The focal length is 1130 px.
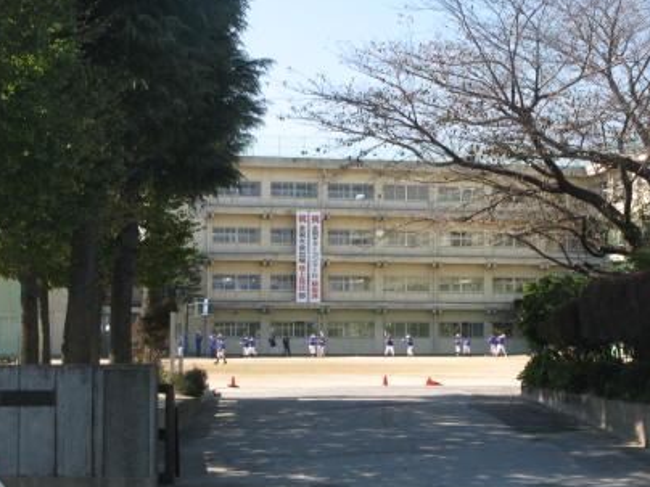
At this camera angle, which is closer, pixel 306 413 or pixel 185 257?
pixel 306 413

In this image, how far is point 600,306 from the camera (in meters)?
18.7

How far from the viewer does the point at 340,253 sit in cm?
7990

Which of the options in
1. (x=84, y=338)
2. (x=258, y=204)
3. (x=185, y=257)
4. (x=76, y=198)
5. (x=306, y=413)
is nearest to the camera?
(x=76, y=198)

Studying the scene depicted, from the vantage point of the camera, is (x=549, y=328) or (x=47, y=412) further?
(x=549, y=328)

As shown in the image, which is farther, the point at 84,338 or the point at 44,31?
the point at 84,338

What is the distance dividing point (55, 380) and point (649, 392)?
9.45 m

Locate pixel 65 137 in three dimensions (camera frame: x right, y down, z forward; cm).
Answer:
(-314, -129, 1387)

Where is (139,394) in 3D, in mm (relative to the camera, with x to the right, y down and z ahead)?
(-2031, 1657, 12481)

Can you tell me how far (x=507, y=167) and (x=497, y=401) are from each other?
7606 millimetres

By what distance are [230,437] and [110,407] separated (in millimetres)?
6929

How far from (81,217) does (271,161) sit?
63.0 meters

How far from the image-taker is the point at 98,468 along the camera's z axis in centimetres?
1264

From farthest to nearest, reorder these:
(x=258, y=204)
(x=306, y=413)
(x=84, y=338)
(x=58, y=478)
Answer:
(x=258, y=204) > (x=306, y=413) > (x=84, y=338) > (x=58, y=478)

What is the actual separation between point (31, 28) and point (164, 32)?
140 inches

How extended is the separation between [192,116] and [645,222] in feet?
30.7

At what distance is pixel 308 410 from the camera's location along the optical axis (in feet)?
79.3

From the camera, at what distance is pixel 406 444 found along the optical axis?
58.0 feet

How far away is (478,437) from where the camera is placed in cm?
1839

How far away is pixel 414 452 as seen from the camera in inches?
660

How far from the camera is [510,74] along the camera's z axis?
20849 mm

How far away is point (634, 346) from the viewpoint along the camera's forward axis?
19742 millimetres

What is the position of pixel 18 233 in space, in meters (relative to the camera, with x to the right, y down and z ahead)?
(-4.13, -0.13, 15.50)
